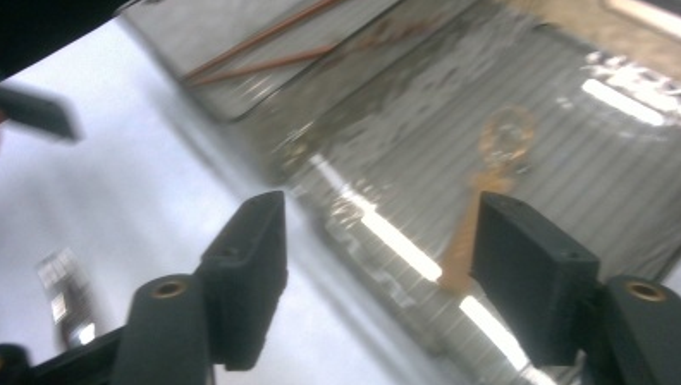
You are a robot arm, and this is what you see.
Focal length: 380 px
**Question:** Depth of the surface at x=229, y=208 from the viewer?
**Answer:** 26.5 centimeters

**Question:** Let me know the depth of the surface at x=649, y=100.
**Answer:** 25.6 centimeters

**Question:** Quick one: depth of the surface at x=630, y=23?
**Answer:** 25.7 centimeters

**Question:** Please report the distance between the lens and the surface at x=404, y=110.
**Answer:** 26.5 centimeters

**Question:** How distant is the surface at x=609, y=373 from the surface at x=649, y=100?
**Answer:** 27.7 centimeters

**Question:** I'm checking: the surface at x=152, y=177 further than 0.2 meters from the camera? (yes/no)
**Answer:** yes

